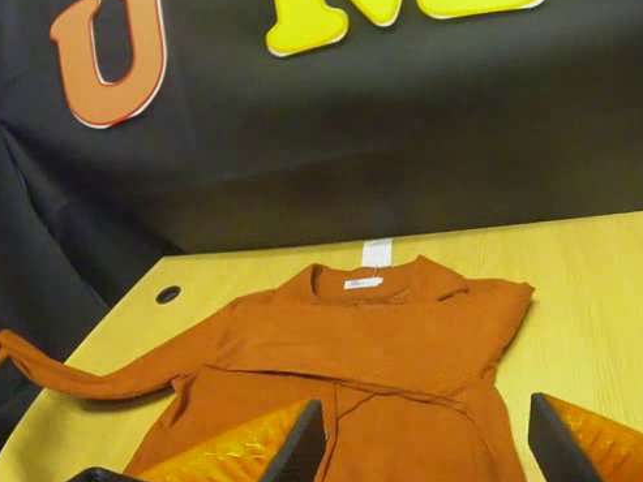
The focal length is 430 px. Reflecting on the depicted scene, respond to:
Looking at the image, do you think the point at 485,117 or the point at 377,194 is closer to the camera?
the point at 485,117

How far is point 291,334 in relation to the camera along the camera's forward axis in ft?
1.679

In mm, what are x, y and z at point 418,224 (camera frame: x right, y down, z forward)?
(155, -30, 660)

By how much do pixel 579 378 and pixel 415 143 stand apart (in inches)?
15.54

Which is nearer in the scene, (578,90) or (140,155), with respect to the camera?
(578,90)

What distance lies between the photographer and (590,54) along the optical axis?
380mm

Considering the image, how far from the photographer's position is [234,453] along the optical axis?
11.2 centimetres

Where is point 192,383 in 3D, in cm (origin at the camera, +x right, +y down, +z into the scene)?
(-17.6, 20.4, 49.5)

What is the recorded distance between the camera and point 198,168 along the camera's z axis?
0.675m

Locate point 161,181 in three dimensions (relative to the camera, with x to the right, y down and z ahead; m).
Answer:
(-0.299, -0.118, 0.719)

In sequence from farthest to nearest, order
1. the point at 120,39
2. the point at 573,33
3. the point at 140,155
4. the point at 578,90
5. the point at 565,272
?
the point at 140,155, the point at 120,39, the point at 565,272, the point at 578,90, the point at 573,33

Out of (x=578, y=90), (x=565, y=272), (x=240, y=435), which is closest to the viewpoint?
(x=240, y=435)

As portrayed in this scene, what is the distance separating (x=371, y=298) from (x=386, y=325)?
0.077 metres

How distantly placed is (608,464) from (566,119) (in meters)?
0.509

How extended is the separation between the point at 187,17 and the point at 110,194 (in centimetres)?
42.3

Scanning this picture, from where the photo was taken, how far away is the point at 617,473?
7.2 cm

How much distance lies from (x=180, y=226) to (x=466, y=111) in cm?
59.4

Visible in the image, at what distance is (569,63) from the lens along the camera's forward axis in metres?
0.398

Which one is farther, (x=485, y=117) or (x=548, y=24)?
(x=485, y=117)

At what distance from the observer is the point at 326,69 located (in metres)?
0.508

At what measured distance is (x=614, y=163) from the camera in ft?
1.548

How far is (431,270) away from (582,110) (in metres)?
0.320

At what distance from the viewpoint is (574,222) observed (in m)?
0.562
